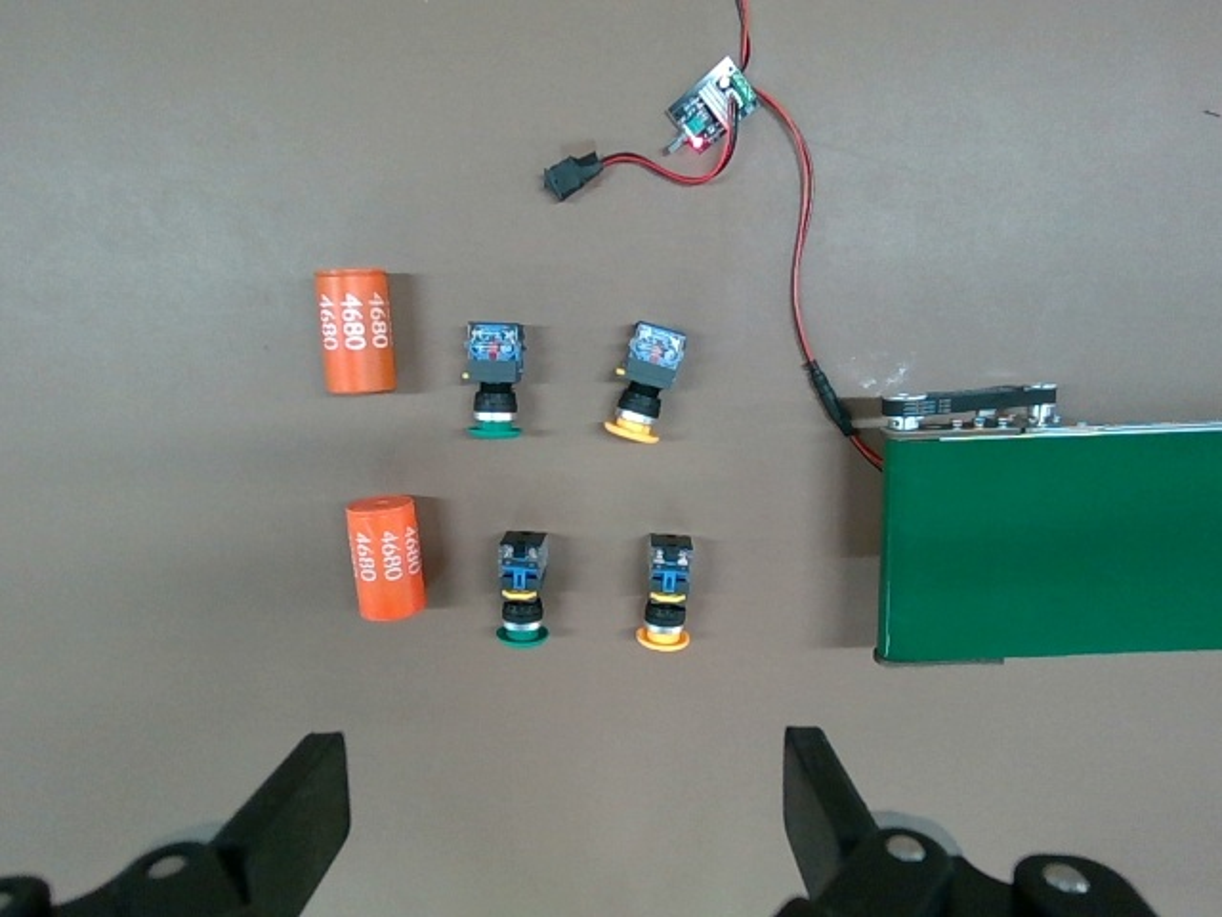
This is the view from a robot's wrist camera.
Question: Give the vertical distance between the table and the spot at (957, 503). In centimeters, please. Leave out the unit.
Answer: 6.8

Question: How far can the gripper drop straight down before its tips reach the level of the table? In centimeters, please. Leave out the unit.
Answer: 37.3

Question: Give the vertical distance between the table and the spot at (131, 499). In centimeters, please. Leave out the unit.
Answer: 0.0

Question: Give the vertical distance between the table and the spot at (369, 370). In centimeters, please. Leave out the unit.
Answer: 3.6

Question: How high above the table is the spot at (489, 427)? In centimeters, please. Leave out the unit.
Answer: 2.6

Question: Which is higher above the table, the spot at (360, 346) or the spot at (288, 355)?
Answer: spot at (360, 346)

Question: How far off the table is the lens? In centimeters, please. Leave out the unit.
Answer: 52.1

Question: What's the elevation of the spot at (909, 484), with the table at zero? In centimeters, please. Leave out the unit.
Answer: 6.7

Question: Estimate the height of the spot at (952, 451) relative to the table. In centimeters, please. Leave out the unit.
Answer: 6.9

